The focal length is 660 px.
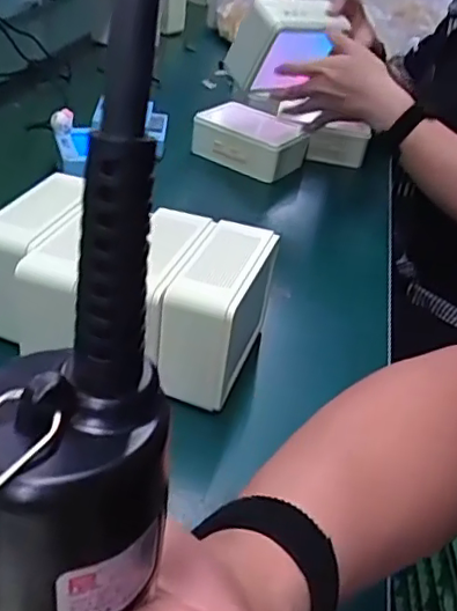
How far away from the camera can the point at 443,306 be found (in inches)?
36.37

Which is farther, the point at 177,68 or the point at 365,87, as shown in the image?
the point at 177,68

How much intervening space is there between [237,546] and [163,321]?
27.5cm

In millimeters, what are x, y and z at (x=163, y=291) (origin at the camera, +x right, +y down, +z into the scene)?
(-47, -10, 474)

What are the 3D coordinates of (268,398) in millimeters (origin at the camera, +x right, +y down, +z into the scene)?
(49, 114, 805)

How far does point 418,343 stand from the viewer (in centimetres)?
86.8

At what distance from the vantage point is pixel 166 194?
913mm

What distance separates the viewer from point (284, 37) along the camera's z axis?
0.760 meters

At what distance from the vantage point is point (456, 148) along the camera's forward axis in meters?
0.727

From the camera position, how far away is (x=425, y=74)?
904 millimetres

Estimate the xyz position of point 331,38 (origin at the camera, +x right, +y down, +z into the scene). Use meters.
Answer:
(0.123, -0.320, 0.798)

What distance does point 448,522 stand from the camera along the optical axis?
0.309 m

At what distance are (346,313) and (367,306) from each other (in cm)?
5.0

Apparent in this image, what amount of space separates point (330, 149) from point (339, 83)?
17.4 cm

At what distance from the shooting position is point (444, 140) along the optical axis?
0.728m

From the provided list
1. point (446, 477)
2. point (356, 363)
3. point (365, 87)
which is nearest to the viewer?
point (446, 477)

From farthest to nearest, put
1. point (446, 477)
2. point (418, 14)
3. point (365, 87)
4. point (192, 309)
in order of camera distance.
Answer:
point (418, 14)
point (365, 87)
point (192, 309)
point (446, 477)

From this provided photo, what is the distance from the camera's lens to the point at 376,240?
903 millimetres

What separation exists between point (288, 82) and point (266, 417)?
1.356 ft

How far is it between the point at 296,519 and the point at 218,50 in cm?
130.5

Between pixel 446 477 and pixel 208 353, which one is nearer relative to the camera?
pixel 446 477

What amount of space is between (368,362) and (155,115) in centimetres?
45.9
